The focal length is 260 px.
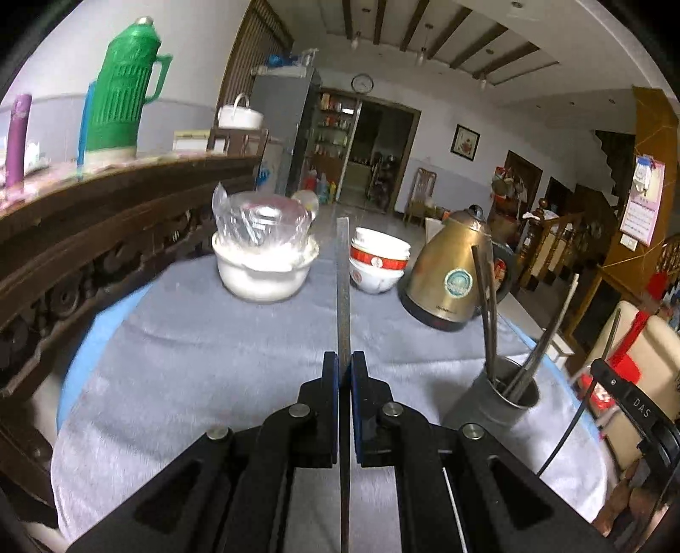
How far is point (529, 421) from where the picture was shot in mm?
288

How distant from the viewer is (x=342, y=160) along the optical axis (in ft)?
13.50

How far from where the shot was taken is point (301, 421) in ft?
0.24

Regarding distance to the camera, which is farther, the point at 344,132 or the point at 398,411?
the point at 344,132

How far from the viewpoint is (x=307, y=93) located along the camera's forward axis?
2103 millimetres

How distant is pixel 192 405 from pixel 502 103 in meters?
5.28

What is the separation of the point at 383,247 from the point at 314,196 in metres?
2.21

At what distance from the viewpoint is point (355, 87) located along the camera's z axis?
3402 millimetres

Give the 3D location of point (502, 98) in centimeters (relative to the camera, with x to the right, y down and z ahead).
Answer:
(272.4, -321.3, 279.2)

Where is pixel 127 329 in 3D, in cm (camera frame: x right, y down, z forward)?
(-28.9, 5.0, 26.8)

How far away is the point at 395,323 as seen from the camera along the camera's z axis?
452 millimetres

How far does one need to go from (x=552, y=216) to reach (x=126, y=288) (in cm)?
358.4

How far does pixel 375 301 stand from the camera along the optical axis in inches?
19.73

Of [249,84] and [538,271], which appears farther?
[538,271]

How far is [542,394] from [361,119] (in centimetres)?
492.3

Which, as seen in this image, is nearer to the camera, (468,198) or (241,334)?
(241,334)

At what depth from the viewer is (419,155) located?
3949 millimetres

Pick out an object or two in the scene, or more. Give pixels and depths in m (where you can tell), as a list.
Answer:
- single metal chopstick [344, 272]
- grey cloth [212, 349]: 0.300 m
- steel cup [505, 395]
- brass kettle [446, 276]: 0.427 m
- plastic-covered white bowl [263, 268]: 0.350 m
